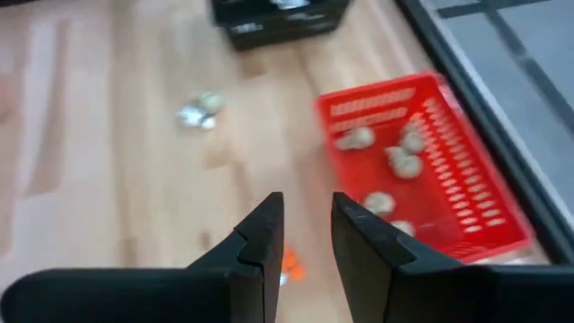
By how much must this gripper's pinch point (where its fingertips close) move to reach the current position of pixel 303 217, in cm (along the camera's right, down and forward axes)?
(0.6, 3.3, 15.3)

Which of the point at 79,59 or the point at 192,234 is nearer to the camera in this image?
the point at 192,234

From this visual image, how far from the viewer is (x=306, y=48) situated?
1.123 ft

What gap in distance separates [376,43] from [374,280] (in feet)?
1.091

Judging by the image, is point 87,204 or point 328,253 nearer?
point 328,253

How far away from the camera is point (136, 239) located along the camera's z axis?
0.844ft

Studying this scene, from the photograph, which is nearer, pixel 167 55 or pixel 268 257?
pixel 268 257

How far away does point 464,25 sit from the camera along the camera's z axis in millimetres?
1443

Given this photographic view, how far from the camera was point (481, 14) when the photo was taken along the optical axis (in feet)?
4.842

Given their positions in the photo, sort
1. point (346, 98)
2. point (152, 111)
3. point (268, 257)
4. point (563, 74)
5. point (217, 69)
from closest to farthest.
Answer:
point (268, 257), point (346, 98), point (152, 111), point (217, 69), point (563, 74)

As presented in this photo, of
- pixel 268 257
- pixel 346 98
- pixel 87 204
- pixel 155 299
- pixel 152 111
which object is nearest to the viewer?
pixel 155 299

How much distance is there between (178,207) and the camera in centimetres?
26.8

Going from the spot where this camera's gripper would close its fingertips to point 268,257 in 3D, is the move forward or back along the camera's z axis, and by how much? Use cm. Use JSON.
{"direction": "back", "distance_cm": 4.5}

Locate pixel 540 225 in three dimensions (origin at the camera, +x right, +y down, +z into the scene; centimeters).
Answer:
(21.6, 5.6, 24.4)

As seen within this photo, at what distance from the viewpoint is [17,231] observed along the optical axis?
0.262 m

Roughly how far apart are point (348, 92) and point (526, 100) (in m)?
1.445

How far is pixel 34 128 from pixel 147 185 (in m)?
0.148

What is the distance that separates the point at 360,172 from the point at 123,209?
0.223 metres

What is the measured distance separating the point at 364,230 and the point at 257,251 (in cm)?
2.9

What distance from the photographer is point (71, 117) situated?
1.015 ft

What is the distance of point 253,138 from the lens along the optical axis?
29.6 cm

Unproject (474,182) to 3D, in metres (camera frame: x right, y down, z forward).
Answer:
(0.152, 0.018, 0.232)

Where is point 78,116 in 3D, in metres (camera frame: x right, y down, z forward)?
(-0.222, -0.047, 0.310)

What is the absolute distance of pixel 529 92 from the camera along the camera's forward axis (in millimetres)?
1277

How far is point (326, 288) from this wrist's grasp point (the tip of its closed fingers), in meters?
0.158

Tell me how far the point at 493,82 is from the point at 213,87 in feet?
4.720

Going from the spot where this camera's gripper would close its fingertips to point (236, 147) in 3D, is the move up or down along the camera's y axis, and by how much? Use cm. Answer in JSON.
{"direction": "up", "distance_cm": 3.1}
